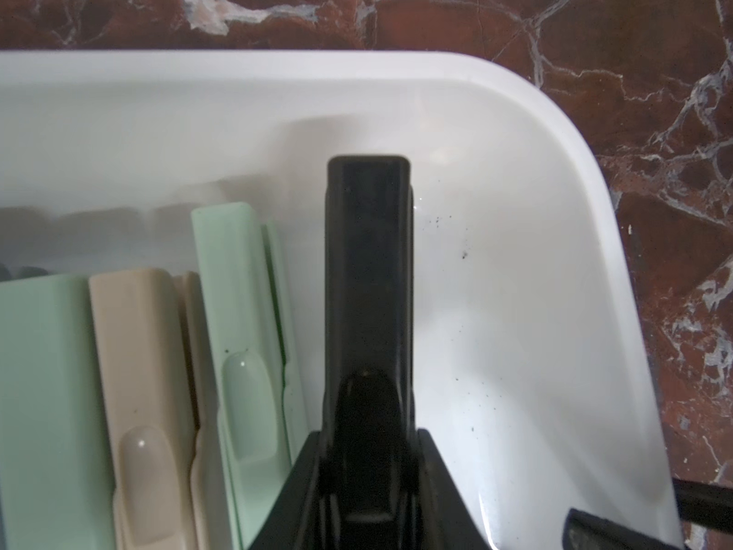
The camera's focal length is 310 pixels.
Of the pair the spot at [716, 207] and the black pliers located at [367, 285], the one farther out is the spot at [716, 207].
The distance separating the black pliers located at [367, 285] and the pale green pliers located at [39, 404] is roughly 11 cm.
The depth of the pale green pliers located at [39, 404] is 9 cm.
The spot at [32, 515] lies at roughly 9 cm from the camera.
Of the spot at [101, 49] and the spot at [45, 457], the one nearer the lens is the spot at [45, 457].
